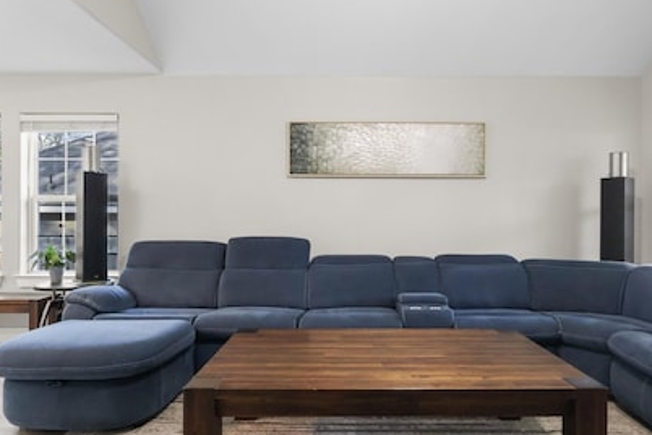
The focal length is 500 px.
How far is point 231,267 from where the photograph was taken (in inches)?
160

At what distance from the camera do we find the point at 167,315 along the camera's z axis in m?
3.55

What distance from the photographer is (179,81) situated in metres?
4.62

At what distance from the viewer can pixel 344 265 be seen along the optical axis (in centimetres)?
404

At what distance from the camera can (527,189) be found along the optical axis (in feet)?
14.7

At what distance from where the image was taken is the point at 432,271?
3969 mm

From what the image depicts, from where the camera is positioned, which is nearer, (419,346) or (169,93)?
(419,346)

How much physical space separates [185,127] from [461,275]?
9.09 ft

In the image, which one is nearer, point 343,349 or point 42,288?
point 343,349

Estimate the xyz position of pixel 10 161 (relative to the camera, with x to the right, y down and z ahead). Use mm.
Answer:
(-2930, -521, 4767)

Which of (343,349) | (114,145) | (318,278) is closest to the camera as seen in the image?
(343,349)

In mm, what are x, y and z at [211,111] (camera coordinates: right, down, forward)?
(-1037, -970, 4609)

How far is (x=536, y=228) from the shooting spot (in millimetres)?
4494

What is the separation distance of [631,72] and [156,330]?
4.50 metres

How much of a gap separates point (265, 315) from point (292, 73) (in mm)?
2249

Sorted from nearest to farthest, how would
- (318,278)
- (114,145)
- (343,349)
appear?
(343,349) < (318,278) < (114,145)

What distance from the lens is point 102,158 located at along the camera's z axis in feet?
15.6

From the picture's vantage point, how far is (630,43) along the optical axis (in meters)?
4.21

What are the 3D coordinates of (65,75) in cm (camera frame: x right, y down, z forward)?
(-239, -131, 470)

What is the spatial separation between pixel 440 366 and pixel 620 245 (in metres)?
2.61

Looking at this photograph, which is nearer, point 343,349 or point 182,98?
point 343,349

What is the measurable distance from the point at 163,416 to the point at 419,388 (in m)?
1.74

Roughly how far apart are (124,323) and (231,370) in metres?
1.27
